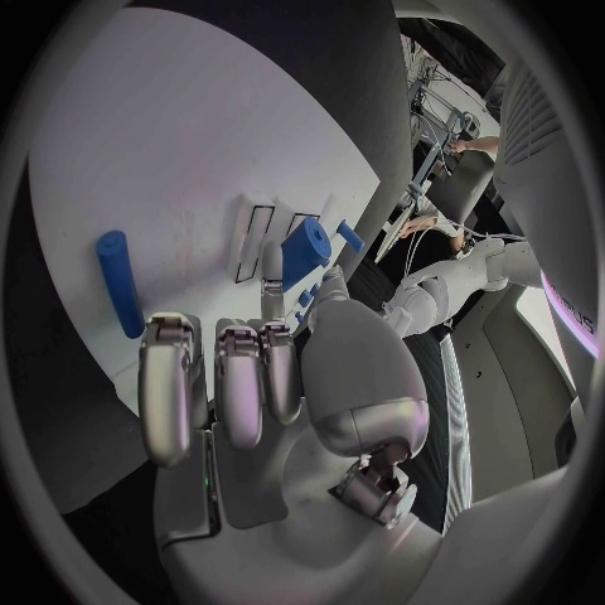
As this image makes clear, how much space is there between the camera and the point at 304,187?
13.7 centimetres

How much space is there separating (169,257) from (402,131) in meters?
0.360

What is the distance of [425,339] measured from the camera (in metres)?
2.057

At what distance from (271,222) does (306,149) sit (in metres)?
0.055

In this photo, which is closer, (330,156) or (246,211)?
(246,211)

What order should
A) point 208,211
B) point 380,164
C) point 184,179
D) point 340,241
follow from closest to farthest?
point 184,179, point 208,211, point 380,164, point 340,241

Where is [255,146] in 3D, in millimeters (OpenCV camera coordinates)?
(-25, -73, 82)

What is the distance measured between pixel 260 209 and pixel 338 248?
24.9 cm

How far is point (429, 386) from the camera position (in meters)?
1.552

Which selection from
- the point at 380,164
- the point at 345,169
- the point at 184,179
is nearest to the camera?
the point at 184,179

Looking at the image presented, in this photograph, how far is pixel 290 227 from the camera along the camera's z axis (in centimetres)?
13.1

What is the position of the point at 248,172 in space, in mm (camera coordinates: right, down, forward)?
(-30, -64, 90)

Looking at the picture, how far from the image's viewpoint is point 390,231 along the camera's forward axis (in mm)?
1402

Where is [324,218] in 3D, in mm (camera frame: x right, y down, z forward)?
(32, -80, 192)

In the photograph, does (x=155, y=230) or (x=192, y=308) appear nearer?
(x=155, y=230)

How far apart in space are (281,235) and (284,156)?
0.158ft

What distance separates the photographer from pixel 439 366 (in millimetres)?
1949

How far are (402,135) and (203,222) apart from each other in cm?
34.3

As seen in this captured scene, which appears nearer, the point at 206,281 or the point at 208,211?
the point at 208,211

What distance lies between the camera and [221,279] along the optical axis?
132mm

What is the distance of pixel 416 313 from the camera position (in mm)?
303

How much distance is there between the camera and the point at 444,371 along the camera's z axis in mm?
1935

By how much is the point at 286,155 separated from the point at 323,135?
0.132 feet
